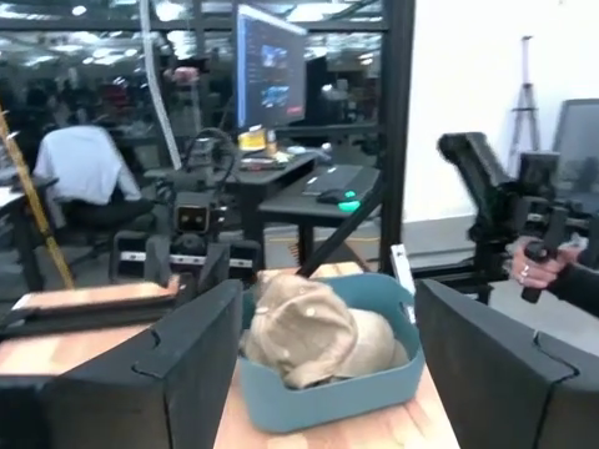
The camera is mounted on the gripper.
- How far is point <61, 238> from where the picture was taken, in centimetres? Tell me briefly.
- 301 cm, roughly.
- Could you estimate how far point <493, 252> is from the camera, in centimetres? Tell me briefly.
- It's about 88 cm away.
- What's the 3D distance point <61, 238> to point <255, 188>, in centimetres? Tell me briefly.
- Best guess: 240 cm.
